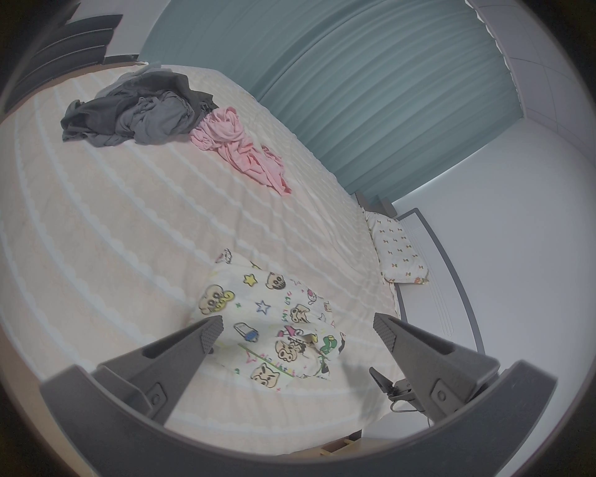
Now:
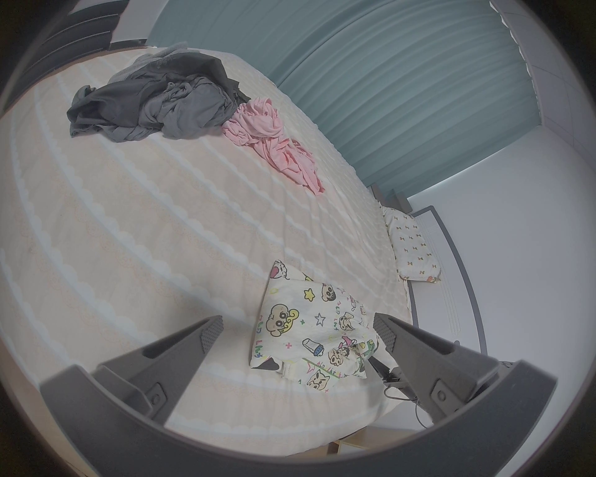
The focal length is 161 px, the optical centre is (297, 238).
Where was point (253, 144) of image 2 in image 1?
[217, 149]
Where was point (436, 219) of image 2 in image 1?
[422, 221]
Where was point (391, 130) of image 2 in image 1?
[370, 136]
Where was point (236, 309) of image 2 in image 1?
[176, 288]
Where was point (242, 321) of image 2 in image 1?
[181, 301]
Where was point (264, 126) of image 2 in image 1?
[224, 131]
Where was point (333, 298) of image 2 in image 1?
[281, 287]
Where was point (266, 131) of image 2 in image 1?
[226, 135]
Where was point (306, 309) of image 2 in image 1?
[244, 293]
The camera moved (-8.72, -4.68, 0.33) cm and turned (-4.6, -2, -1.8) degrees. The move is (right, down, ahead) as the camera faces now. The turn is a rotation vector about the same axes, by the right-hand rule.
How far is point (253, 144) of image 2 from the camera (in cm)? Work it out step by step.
Match in image 1: (217, 149)
Lens distortion: too large to triangulate
Depth by eye ≈ 36.5 cm
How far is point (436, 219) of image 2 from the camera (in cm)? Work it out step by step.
Match in image 1: (422, 221)
Lens distortion: too large to triangulate
Depth by eye ≈ 116.3 cm
